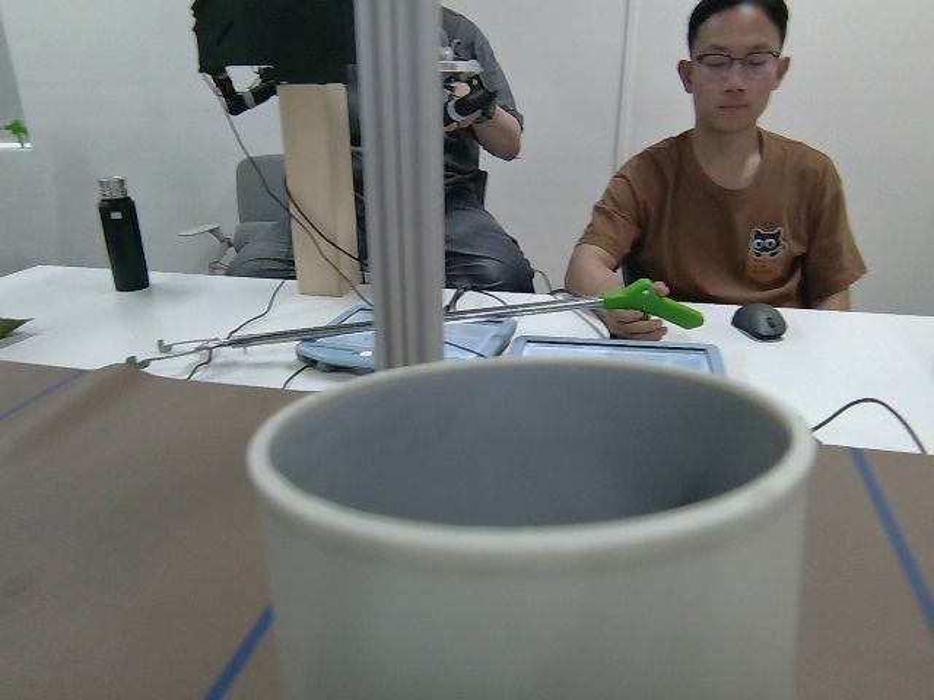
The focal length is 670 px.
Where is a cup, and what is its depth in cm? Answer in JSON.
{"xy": [591, 582], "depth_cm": 7.2}
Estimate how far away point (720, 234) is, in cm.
138.0
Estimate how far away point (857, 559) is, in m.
0.457
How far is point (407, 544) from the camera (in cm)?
7.3
